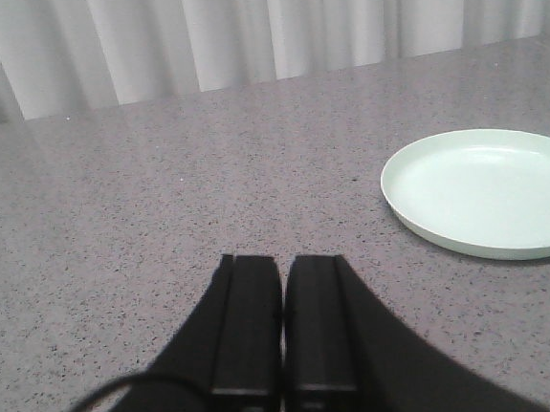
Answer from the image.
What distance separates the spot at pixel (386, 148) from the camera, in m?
Roughly 0.509 m.

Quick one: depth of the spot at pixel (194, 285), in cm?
Roughly 37.4 cm.

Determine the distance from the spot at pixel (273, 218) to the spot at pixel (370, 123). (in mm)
Roughly 211 mm.

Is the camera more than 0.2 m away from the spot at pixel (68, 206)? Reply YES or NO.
YES.

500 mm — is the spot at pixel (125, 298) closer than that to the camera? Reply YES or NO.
YES.

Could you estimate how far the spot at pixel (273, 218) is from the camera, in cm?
Roughly 43.3 cm.

